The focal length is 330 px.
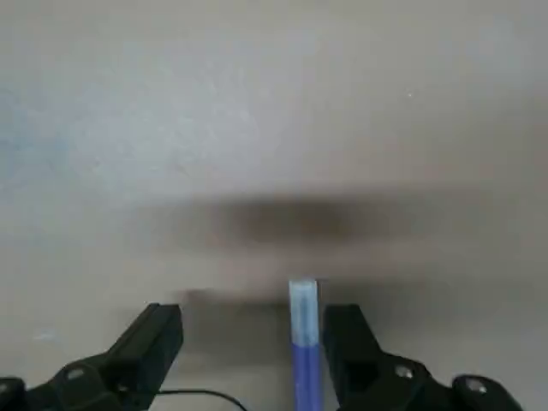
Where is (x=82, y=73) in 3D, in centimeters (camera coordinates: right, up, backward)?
(-10.2, 7.2, -17.3)

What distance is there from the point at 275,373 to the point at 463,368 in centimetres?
11.5

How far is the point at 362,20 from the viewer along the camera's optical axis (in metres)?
0.18

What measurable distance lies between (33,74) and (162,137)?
0.07 m

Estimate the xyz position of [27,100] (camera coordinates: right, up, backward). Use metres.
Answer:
(-0.131, 0.057, -0.173)

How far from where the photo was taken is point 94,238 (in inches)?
7.15

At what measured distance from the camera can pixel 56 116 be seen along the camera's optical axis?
0.17 m

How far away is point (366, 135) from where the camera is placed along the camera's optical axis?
18.3cm

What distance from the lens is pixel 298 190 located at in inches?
7.27

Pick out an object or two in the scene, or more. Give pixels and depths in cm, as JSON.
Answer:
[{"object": "marker", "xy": [303, 342], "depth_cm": 18.9}]

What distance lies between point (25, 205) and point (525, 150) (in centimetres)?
28.1

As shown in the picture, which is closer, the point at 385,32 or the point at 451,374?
the point at 385,32

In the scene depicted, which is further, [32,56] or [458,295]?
[458,295]

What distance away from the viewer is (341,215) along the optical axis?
7.37 inches

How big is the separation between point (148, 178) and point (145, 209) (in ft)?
0.06

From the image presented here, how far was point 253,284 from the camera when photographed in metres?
0.19

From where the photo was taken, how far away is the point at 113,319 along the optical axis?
0.19m
